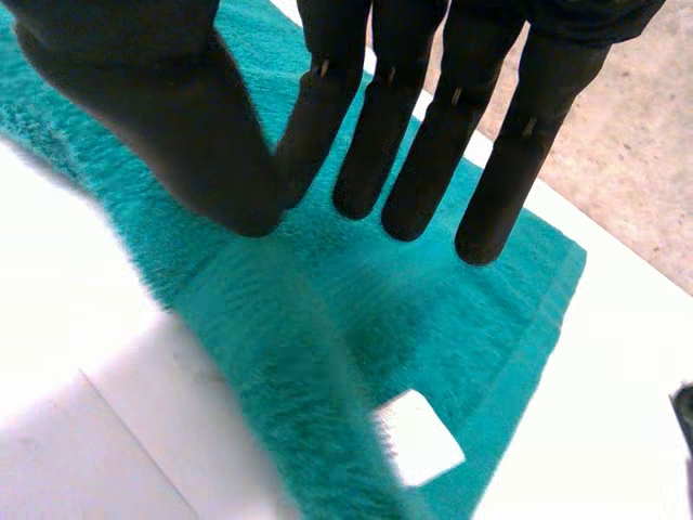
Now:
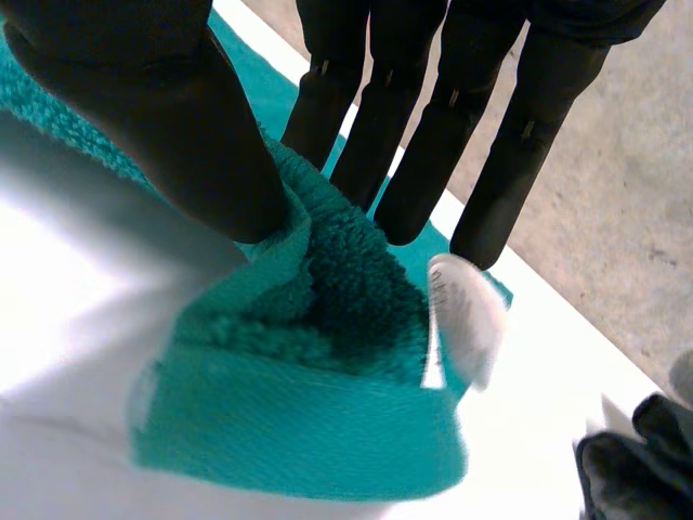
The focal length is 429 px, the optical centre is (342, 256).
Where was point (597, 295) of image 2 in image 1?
[673, 248]
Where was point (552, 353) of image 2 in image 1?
[633, 308]
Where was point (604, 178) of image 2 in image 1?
[678, 123]
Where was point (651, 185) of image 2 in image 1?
out of view
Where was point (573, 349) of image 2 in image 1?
[653, 303]
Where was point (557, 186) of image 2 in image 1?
[624, 137]
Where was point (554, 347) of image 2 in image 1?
[634, 301]
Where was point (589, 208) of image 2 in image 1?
[661, 157]
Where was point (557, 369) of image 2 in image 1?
[639, 323]
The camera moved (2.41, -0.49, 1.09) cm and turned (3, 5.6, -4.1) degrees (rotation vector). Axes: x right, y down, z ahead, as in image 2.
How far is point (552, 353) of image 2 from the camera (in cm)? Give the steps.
Same point in image 1: (633, 308)
Lens distortion: small
Without the rotation = (633, 308) rotated by (-3, -5.6, 4.1) degrees = (573, 346)
Disparity in x = 573 − 552 = 21 px
Pixels from centre = 573 − 342 = 231 px
Depth = (focal length × move right − pixels from centre × move ahead) ÷ disparity = (429 × 2.41 − 231 × 1.09) ÷ 21 = (1033.89 − 251.79) ÷ 21 = 782.1 ÷ 21 = 37.2 cm
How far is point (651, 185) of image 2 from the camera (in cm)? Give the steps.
Same point in image 1: out of view, so can't triangulate
Estimated depth ≈ 45.7 cm
